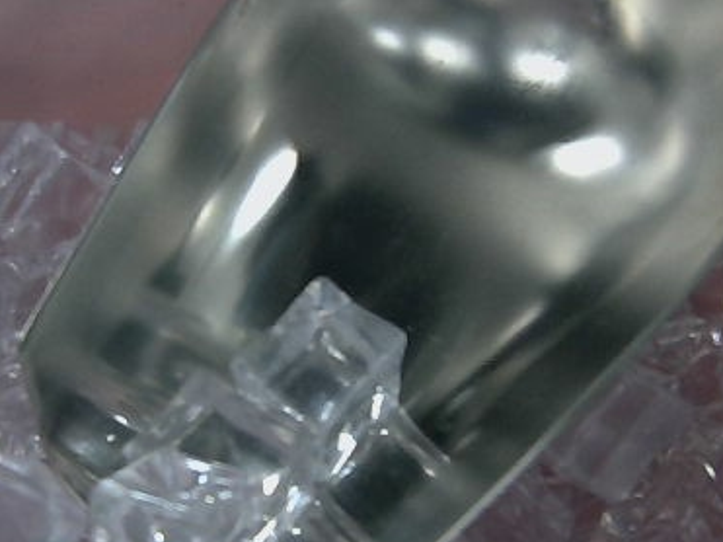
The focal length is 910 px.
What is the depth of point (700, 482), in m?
0.168
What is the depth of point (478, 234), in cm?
16.2
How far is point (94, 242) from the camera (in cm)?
17.3
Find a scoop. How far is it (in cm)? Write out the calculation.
Location: (480, 104)
Edge pixels: (215, 23), (638, 345)
Size in the image = sqrt((638 - 215)^2 + (345 - 23)^2) = 532 px
Physical size: about 9.8 cm
Depth = focal length * physical size / size in the image = 910 * 9.8 / 532 = 16.8 cm
